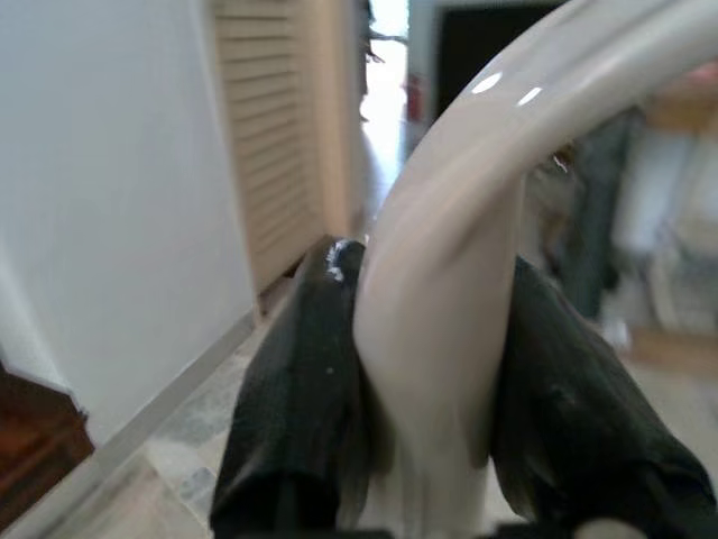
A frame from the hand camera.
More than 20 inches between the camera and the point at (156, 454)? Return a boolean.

True

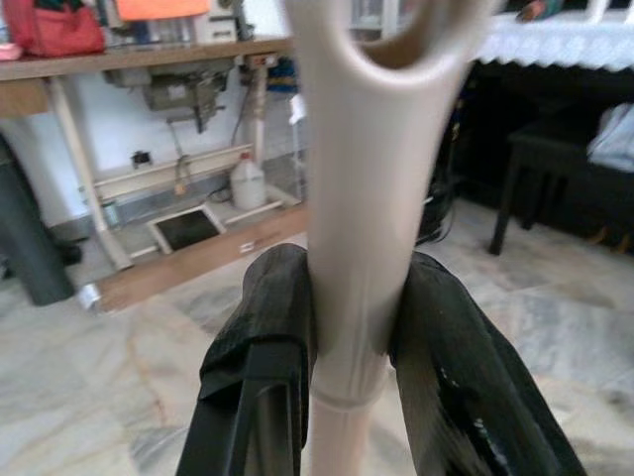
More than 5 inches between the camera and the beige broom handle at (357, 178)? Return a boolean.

False

